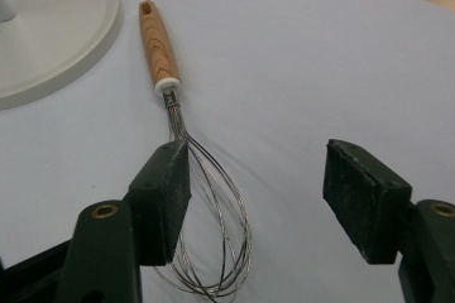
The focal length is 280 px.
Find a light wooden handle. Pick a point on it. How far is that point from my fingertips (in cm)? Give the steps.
Where the fingertips would meet: at (263, 167), depth ≈ 11.2 cm
Light wooden handle: at (163, 71), depth ≈ 21.0 cm
Ahead = object depth - fingertip depth = 21.0 - 11.2 = 9.8 cm
Right of the fingertips ≈ -6.9 cm
Down from the fingertips ≈ -6.8 cm
Distance = √(ahead² + right² + down²) = √(9.8² + (-6.9)² + (-6.8)²) = 13.8 cm
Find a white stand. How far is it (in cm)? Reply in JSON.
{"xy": [37, 49], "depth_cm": 23.8}
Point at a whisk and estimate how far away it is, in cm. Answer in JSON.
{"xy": [219, 191], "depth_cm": 18.8}
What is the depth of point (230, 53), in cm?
24.9
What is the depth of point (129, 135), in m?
0.209
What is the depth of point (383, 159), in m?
0.198
